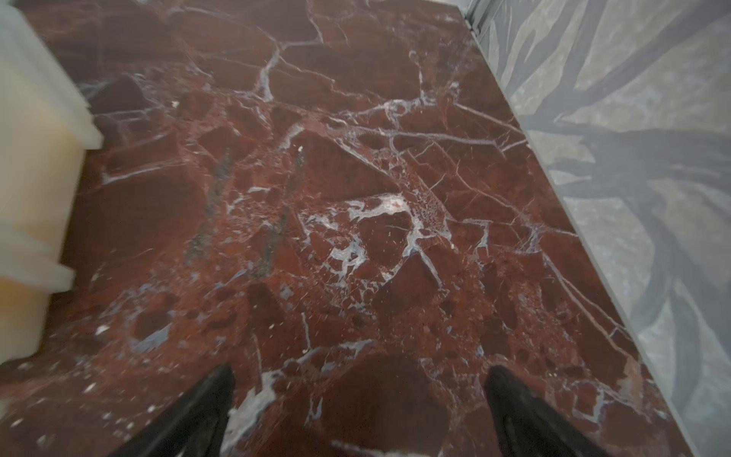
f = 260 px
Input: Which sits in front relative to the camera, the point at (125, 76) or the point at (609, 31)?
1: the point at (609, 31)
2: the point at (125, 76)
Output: 2
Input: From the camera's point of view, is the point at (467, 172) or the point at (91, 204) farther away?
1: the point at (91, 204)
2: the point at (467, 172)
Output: 2
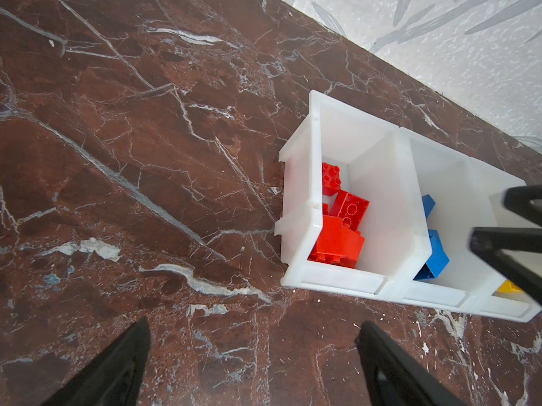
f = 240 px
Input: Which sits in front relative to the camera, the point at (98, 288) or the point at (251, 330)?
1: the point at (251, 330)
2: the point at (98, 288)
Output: 2
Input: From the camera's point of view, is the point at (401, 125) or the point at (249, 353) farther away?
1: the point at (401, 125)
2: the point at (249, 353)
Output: 1
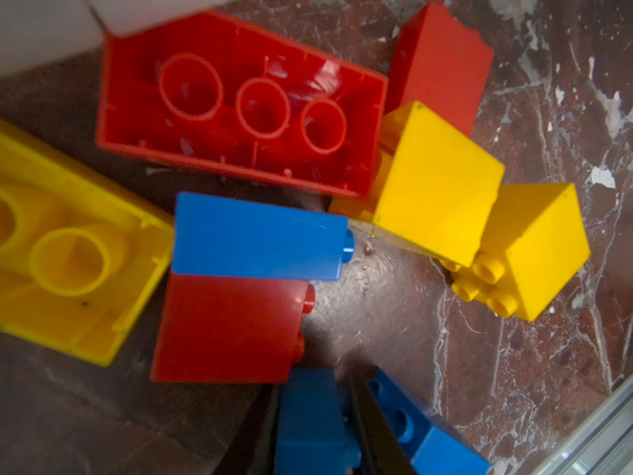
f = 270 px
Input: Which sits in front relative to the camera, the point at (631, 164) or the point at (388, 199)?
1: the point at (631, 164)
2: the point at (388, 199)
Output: 2
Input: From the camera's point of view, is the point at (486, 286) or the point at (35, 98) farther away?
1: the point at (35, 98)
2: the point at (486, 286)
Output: 2
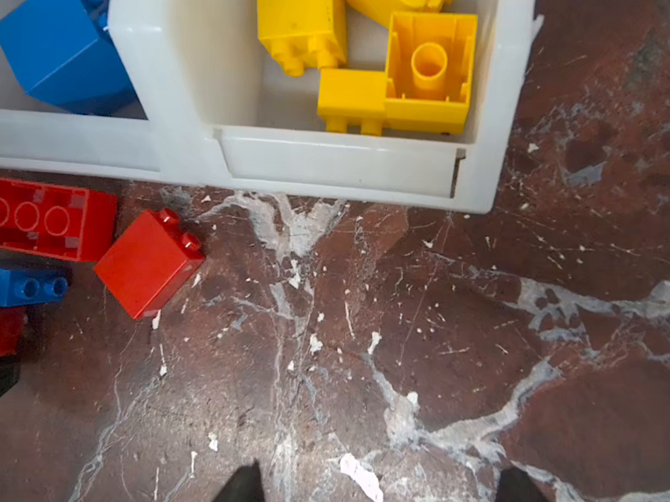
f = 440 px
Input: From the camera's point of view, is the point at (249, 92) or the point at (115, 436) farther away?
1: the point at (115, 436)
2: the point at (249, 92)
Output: 1
